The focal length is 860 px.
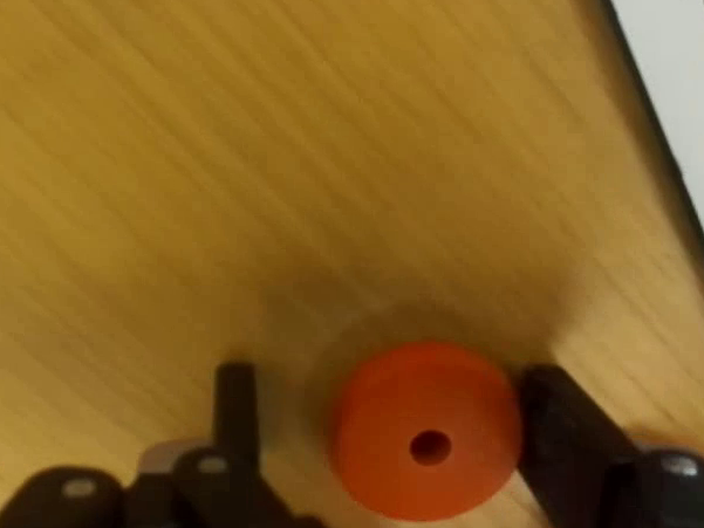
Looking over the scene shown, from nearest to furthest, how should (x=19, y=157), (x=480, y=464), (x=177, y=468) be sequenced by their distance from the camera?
1. (x=177, y=468)
2. (x=19, y=157)
3. (x=480, y=464)

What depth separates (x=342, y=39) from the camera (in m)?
0.143

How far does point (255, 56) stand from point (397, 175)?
32 millimetres

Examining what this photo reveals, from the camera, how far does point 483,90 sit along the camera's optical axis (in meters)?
0.149

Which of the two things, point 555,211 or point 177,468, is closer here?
point 177,468

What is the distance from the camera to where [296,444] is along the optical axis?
0.559 ft

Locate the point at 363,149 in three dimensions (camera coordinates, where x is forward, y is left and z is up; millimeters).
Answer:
(150, -2, 20)

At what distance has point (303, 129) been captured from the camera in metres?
0.148

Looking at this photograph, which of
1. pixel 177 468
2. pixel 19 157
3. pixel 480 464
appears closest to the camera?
pixel 177 468

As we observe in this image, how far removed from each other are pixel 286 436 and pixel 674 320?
7.6cm

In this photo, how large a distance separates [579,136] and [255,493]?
8.3 centimetres

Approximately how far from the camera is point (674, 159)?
15.2cm

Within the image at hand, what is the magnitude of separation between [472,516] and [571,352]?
0.041 metres

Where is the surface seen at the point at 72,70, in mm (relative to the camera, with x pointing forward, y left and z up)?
(139, 47, 32)

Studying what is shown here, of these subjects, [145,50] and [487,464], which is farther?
[487,464]

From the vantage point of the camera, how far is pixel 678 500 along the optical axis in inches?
4.74

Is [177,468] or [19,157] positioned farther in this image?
[19,157]

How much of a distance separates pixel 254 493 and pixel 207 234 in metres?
0.054

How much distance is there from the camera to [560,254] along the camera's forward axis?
0.162m

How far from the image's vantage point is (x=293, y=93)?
145mm

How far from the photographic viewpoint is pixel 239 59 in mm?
142

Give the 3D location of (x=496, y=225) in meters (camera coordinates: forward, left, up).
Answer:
(0.158, -0.025, 0.007)

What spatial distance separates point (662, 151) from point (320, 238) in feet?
0.197
